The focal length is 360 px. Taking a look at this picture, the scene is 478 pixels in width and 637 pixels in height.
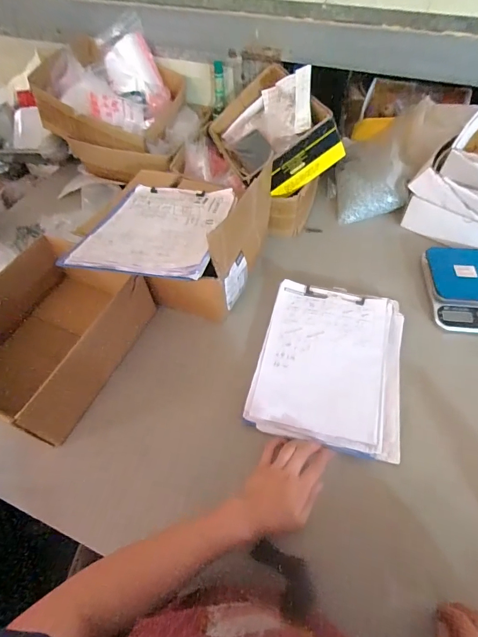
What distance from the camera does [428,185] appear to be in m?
0.750

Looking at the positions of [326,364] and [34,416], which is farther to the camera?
[326,364]

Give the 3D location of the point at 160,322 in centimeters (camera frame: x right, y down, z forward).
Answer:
(-16.0, 0.8, 72.4)

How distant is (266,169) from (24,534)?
74.3 centimetres

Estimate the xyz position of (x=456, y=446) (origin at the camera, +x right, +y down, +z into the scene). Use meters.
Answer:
(0.351, 0.206, 0.573)

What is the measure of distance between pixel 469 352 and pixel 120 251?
64.6cm

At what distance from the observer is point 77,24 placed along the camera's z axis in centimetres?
95.5

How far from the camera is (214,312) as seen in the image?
71.0 centimetres

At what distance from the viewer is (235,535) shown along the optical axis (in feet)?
1.451

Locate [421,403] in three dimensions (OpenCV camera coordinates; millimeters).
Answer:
(314, 147, 612)

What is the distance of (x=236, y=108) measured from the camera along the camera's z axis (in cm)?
92.5

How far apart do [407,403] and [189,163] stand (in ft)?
2.299

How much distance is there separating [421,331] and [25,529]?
30.18 inches

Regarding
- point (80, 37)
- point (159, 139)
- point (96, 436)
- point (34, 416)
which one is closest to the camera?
point (34, 416)

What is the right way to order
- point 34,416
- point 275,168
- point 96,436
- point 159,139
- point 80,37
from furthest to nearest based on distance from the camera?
point 80,37
point 159,139
point 275,168
point 96,436
point 34,416

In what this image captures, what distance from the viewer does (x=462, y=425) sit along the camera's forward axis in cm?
59.1

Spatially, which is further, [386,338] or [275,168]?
[275,168]

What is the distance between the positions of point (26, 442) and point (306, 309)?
1.802 feet

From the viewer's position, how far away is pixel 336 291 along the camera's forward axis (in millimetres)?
719

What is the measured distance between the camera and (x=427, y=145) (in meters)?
0.826

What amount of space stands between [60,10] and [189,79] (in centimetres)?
38.8

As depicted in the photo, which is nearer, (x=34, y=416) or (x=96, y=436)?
(x=34, y=416)

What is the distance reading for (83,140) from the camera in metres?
0.947
